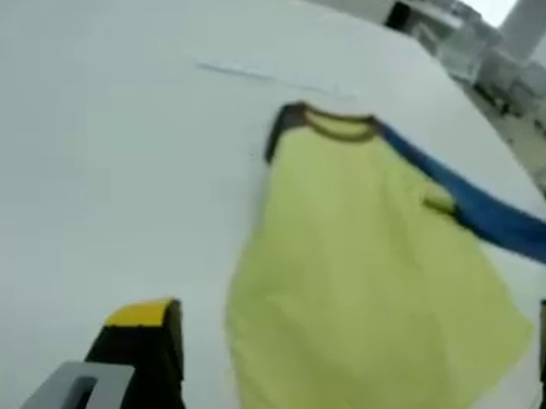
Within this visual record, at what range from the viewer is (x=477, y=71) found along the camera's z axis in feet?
6.386

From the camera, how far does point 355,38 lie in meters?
0.770

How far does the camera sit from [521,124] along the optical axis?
3304mm

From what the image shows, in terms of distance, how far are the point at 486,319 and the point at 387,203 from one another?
0.190 metres

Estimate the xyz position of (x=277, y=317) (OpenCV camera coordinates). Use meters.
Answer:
(0.000, 0.091, 0.245)

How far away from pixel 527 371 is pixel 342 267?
0.271 meters

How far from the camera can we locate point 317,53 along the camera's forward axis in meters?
0.618

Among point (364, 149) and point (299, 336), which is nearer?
point (299, 336)

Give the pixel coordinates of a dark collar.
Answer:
(331, 124)

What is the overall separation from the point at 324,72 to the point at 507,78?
10.756 feet

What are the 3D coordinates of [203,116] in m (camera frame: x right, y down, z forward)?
(-0.094, -0.109, 0.390)

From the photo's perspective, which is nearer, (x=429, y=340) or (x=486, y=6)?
(x=429, y=340)

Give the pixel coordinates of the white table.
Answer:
(39,149)

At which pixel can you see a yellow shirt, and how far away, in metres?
(353, 283), 0.279 metres

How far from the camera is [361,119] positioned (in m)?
0.477

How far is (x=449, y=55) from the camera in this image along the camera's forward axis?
5.860 ft

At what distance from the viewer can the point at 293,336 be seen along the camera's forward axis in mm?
236

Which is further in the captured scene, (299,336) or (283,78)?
(283,78)

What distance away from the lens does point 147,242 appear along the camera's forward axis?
0.267 meters

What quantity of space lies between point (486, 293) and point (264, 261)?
270 mm

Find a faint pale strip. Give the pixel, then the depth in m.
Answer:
(261, 74), 0.493 m
